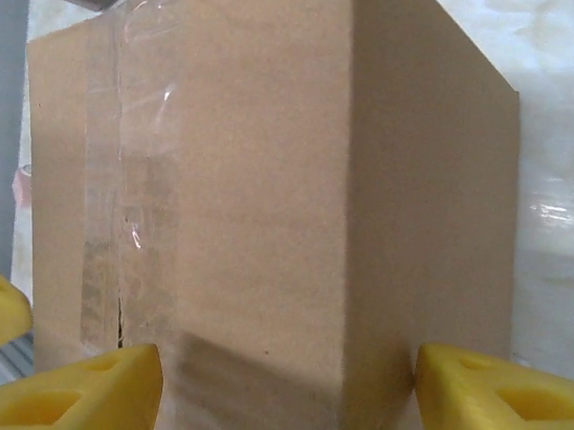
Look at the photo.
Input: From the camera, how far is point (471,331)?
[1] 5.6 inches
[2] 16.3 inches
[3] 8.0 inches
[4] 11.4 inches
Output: [1] 5.6 inches
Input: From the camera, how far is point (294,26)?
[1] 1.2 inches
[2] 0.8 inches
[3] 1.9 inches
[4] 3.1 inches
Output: [4] 3.1 inches
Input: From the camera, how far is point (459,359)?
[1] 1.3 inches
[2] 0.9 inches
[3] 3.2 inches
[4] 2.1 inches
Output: [3] 3.2 inches
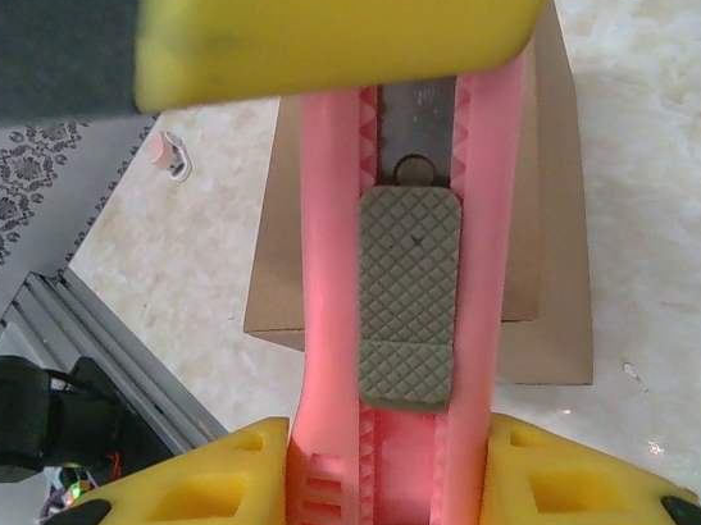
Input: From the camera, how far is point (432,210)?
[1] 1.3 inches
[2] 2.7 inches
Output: [2] 2.7 inches
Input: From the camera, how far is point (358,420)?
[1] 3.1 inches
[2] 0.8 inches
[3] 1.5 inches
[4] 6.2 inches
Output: [1] 3.1 inches
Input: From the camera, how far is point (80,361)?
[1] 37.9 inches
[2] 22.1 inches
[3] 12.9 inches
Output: [2] 22.1 inches
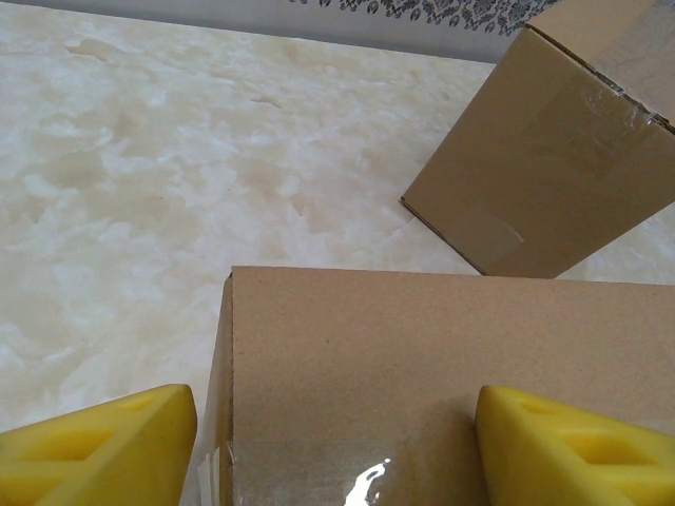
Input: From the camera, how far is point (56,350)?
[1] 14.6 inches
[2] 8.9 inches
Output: [2] 8.9 inches
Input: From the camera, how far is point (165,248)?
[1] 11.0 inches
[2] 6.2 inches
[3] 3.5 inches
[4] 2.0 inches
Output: [1] 11.0 inches
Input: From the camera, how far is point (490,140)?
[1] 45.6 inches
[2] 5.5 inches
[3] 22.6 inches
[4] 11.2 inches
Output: [4] 11.2 inches
